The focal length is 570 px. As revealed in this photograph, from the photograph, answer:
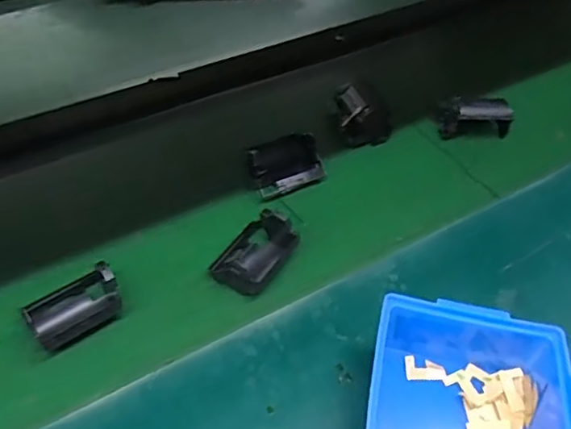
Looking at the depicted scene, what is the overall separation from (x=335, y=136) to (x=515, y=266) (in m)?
0.227

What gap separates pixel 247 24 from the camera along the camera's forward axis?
0.794 metres

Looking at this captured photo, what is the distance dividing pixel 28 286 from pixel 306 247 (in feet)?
0.781

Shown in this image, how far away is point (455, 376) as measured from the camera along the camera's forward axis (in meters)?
0.418

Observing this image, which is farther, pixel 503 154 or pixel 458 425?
pixel 503 154

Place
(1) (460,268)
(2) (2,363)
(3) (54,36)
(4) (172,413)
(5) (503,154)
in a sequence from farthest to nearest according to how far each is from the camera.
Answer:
(3) (54,36) → (5) (503,154) → (1) (460,268) → (2) (2,363) → (4) (172,413)

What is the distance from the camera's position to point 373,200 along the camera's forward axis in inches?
21.98

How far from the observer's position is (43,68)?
2.303 feet

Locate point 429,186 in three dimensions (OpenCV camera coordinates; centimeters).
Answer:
(14.6, -2.8, 58.0)

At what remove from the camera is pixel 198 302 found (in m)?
0.470

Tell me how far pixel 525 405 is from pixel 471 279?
0.379ft

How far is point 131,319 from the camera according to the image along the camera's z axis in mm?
460

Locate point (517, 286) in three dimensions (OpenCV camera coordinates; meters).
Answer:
(0.197, 0.061, 0.487)

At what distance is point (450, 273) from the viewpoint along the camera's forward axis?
48.8 cm

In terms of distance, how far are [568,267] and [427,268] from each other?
0.129 m

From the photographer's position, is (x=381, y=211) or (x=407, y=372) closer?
(x=407, y=372)

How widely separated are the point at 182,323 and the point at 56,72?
0.408 metres

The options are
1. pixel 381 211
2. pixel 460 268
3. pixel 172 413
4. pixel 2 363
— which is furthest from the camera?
pixel 381 211

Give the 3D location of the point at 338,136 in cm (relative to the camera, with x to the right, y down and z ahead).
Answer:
(5.7, -8.4, 61.4)

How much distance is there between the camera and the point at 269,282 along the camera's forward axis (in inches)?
18.88

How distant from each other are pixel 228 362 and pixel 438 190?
28.2 centimetres

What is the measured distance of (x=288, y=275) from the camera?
1.585 feet

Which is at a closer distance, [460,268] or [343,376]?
[343,376]
